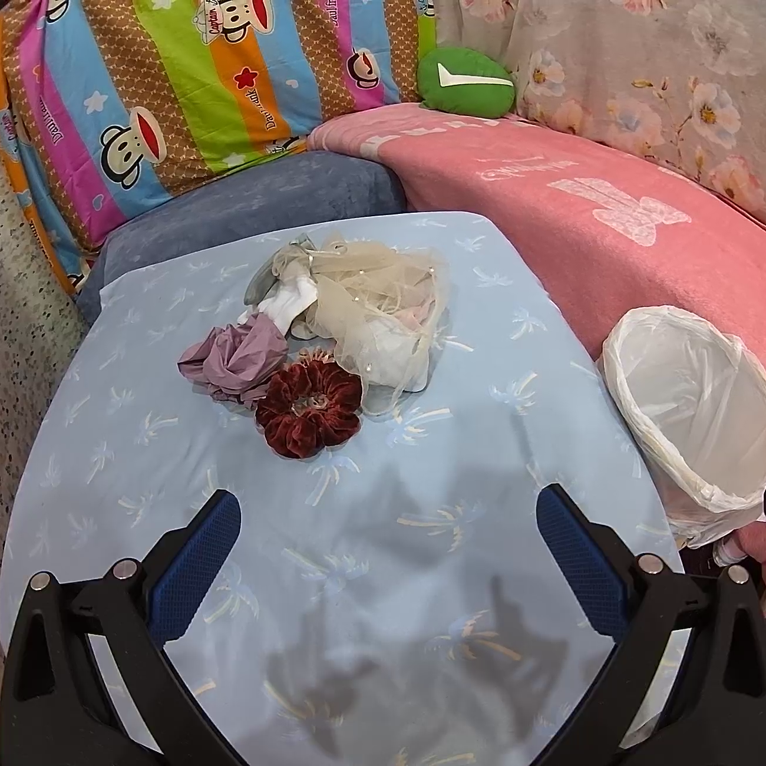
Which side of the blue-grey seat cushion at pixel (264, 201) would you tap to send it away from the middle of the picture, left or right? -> right
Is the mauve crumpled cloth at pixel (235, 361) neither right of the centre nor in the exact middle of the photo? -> yes
